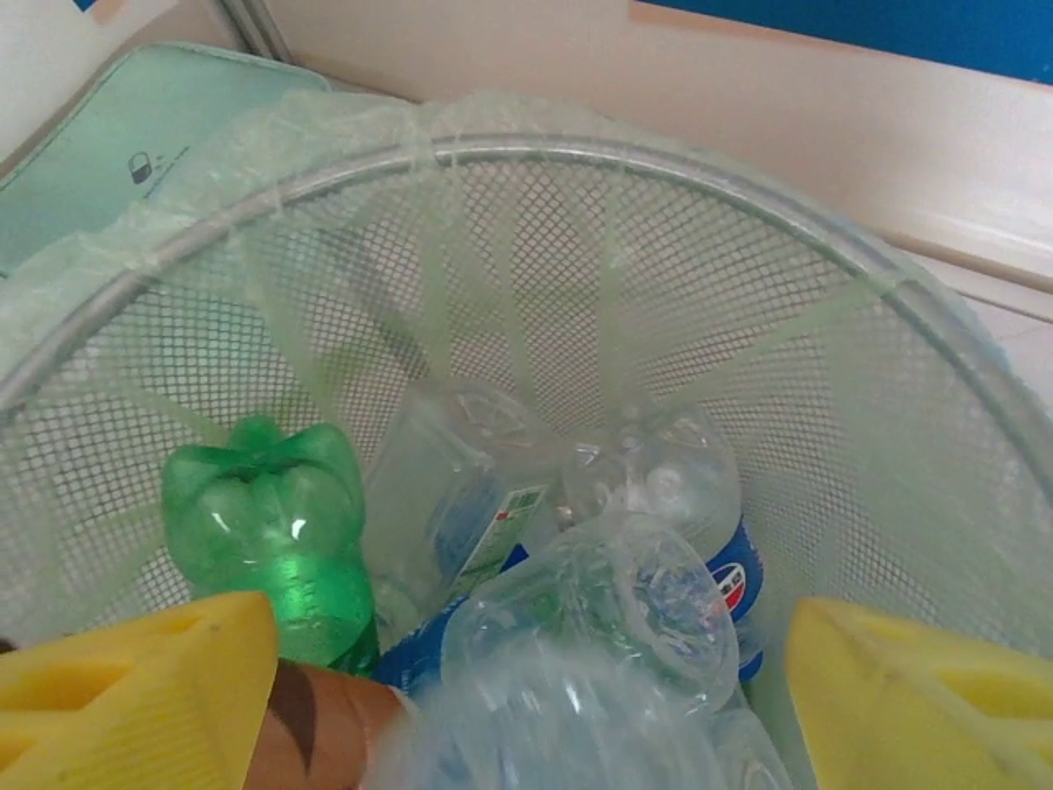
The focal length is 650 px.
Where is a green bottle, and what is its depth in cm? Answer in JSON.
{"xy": [272, 535], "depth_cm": 18.9}
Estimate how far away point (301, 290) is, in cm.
20.5
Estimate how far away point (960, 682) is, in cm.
7.0
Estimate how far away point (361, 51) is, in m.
0.615
